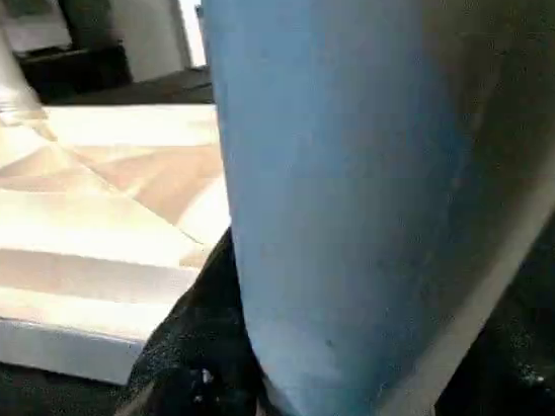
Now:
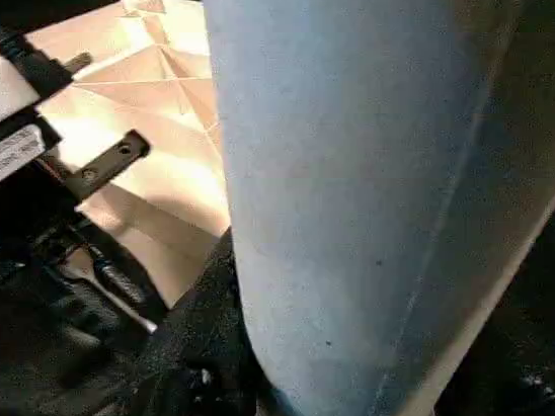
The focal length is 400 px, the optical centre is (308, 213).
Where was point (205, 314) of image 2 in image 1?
on the gripper
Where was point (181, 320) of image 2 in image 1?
on the gripper
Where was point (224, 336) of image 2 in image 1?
on the gripper
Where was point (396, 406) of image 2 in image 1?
on the gripper
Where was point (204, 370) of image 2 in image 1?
on the gripper
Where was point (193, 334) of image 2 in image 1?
on the gripper
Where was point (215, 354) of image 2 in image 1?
on the gripper
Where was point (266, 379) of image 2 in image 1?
on the gripper
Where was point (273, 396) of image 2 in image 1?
on the gripper
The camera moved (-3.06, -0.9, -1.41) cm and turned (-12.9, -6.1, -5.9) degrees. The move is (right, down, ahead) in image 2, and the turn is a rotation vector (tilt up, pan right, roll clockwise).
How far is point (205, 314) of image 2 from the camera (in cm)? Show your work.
In image 1: it moves with the camera, so can't triangulate
Estimated depth: about 7.1 cm
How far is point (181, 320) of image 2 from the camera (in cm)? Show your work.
In image 1: it moves with the camera, so can't triangulate
Estimated depth: about 7.0 cm
